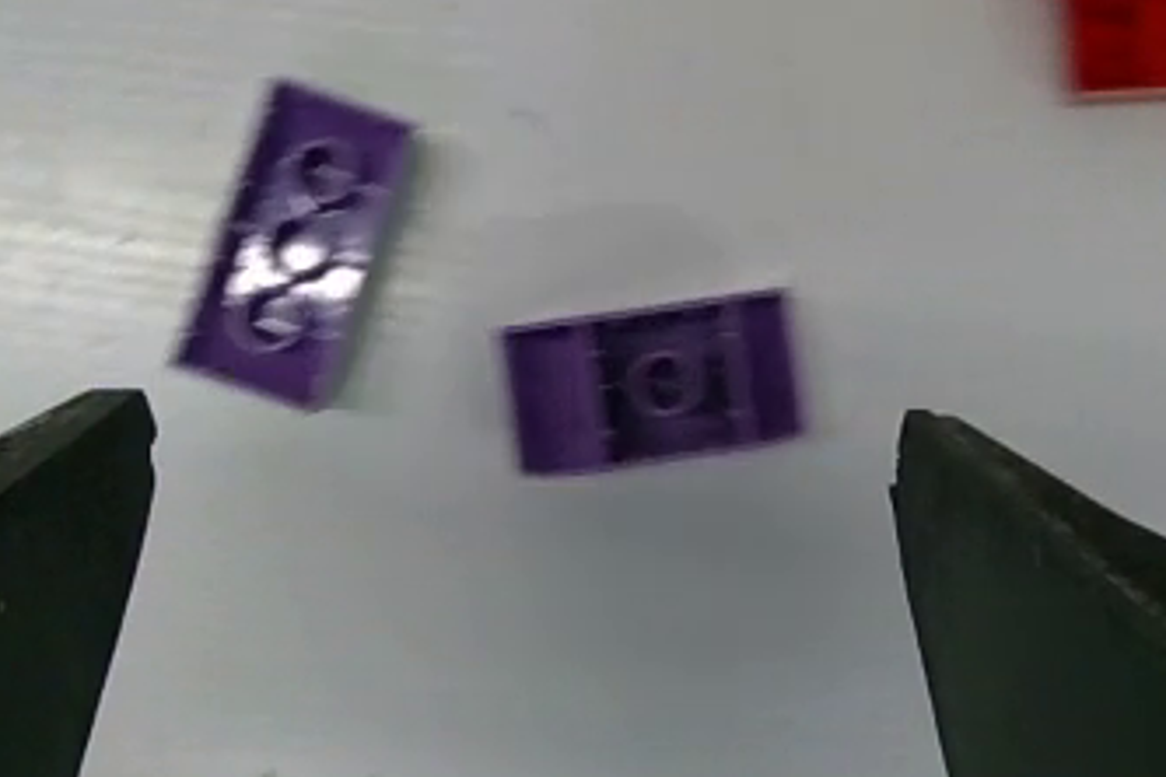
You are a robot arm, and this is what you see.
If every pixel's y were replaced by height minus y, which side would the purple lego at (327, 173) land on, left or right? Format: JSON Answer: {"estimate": "left"}
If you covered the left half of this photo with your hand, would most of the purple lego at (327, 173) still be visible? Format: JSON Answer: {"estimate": "no"}
